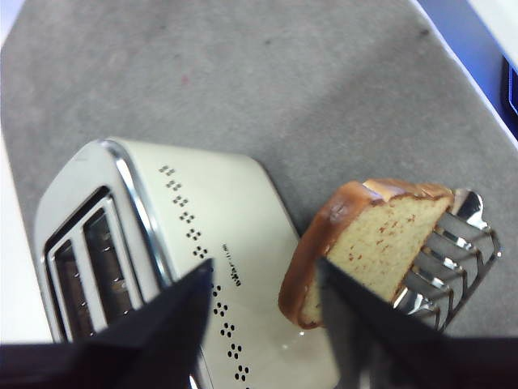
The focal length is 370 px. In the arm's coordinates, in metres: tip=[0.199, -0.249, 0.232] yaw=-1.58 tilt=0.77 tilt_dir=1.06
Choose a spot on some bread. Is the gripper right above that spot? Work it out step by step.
Bread: pixel (368, 244)
Where the gripper would land: (449, 227)
Error right in the image ≈ -0.021 m
Error up in the image ≈ -0.003 m
Image right, in the arm's axes = (cos(yaw), sin(yaw)) = (cos(-1.58), sin(-1.58)) = (-0.009, -1.000)
Image up, in the arm's axes = (-sin(yaw), cos(yaw)) = (1.000, -0.009)
Move = error right × image right + error up × image up = -0.021 × (-0.009, -1.000) + (-0.003) × (1.000, -0.009) = (-0.003, 0.021) m
New position = tip + move = (0.199, -0.249) + (-0.003, 0.021) = (0.196, -0.228) m
Distance to move = √((-0.003)² + 0.021²) = 0.021 m
Lined up (within 0.02 m)? 0.021 ≥ 0.02, so no
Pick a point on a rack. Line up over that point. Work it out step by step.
Rack: pixel (457, 259)
Where the gripper would land: (449, 227)
Error right in the image ≈ 0.005 m
Error up in the image ≈ -0.025 m
Image right, in the arm's axes = (cos(yaw), sin(yaw)) = (cos(-1.58), sin(-1.58)) = (-0.009, -1.000)
Image up, in the arm's axes = (-sin(yaw), cos(yaw)) = (1.000, -0.009)
Move = error right × image right + error up × image up = 0.005 × (-0.009, -1.000) + (-0.025) × (1.000, -0.009) = (-0.025, -0.005) m
New position = tip + move = (0.199, -0.249) + (-0.025, -0.005) = (0.174, -0.254) m
Distance to move = √((-0.025)² + (-0.005)²) = 0.025 m
Lined up to begin with (within 0.02 m)? 0.025 ≥ 0.02, so no
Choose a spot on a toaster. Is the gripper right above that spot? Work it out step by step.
Toaster: pixel (219, 244)
Where the gripper would land: (449, 227)
Error right in the image ≈ -0.121 m
Error up in the image ≈ -0.008 m
Image right, in the arm's axes = (cos(yaw), sin(yaw)) = (cos(-1.58), sin(-1.58)) = (-0.009, -1.000)
Image up, in the arm's axes = (-sin(yaw), cos(yaw)) = (1.000, -0.009)
Move = error right × image right + error up × image up = -0.121 × (-0.009, -1.000) + (-0.008) × (1.000, -0.009) = (-0.007, 0.121) m
New position = tip + move = (0.199, -0.249) + (-0.007, 0.121) = (0.192, -0.128) m
Distance to move = √((-0.007)² + 0.121²) = 0.121 m
Lined up (within 0.02 m)? 0.121 ≥ 0.02, so no
